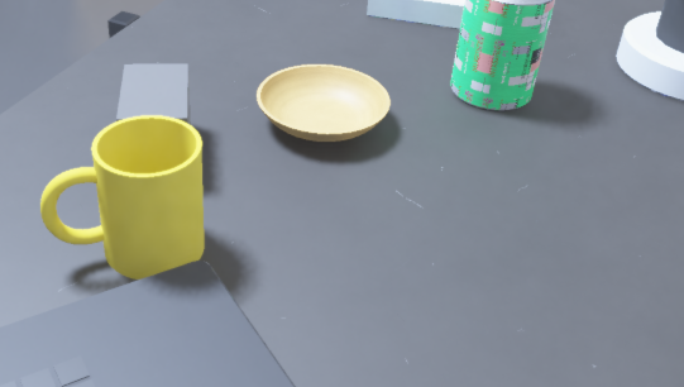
[request] Given 1 m, is pixel <123, 127> nearer the camera than that? Yes or no?
[reply] yes
[request] depth from camera for the bowl at <323, 101>
Answer in m.
[reply] 0.726 m
[request] The mug at <137, 205> is it farther from camera than pixel <522, 72>? Yes or no?
[reply] no
[request] Does pixel <29, 319> or the can at <502, 38> sit farther from the camera?
[reply] the can at <502, 38>
